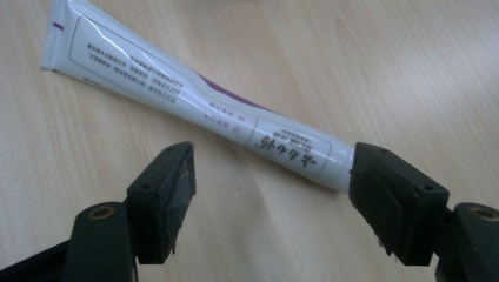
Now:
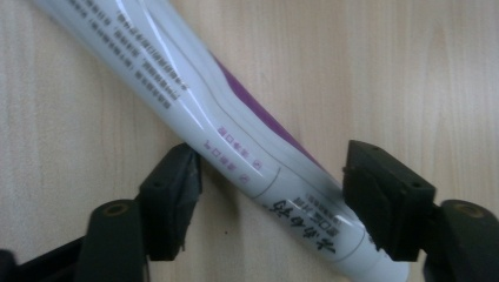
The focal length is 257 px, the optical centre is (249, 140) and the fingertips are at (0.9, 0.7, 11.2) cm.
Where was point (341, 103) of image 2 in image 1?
[290, 81]
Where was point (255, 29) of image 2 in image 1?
[215, 51]
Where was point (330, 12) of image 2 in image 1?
[261, 28]
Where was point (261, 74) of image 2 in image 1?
[228, 76]
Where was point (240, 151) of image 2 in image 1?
[227, 113]
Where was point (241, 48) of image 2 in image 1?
[209, 65]
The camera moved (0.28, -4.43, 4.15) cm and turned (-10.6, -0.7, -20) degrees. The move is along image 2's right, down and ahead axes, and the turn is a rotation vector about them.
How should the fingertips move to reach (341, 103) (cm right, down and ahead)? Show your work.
Match in image 1: (290, 81)
Lens distortion: small
With the camera's turn undone = (290, 81) rotated by (10.6, 0.7, 20) degrees = (323, 49)
Parallax in y = 49 - 103 = -54 px
Pixels from centre = 49 - 140 = -91 px
Depth = (focal length × move down - pixels from centre × move ahead) / parallax = (257 × (-4.43) - (-91) × 4.15) / (-54) = (-1138.51 - (-377.65)) / (-54) = -760.86 / (-54) = 14.1 cm
Right of the camera = (x - centre x) × depth / focal length = (341 - 249) × 14.1 / 257 = 5.0 cm
Down from the camera = (y - centre y) × depth / focal length = (103 - 140) × 14.1 / 257 = -2.0 cm
From the fingertips = (right, down, depth) - fingertips = (5.0, -2.0, 14.1) - (0.9, 0.7, 11.2) = (4.1, -2.7, 2.9) cm
Between the fingers? no
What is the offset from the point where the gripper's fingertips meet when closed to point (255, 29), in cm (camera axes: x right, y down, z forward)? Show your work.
Match in image 1: (215, 51)
Lens distortion: small
With the camera's turn undone = (215, 51) rotated by (10.6, 0.7, 20) degrees = (259, -12)
Parallax in y = -12 - 29 = -41 px
Pixels from centre = -12 - 140 = -152 px
Depth = (focal length × move down - pixels from centre × move ahead) / parallax = (257 × (-4.43) - (-152) × 4.15) / (-41) = (-1138.51 - (-630.8)) / (-41) = -507.71 / (-41) = 12.4 cm
Right of the camera = (x - centre x) × depth / focal length = (255 - 249) × 12.4 / 257 = 0.3 cm
Down from the camera = (y - centre y) × depth / focal length = (29 - 140) × 12.4 / 257 = -5.4 cm
From the fingertips = (right, down, depth) - fingertips = (0.3, -5.4, 12.4) - (0.9, 0.7, 11.2) = (-0.6, -6.1, 1.2) cm
Between the fingers? no
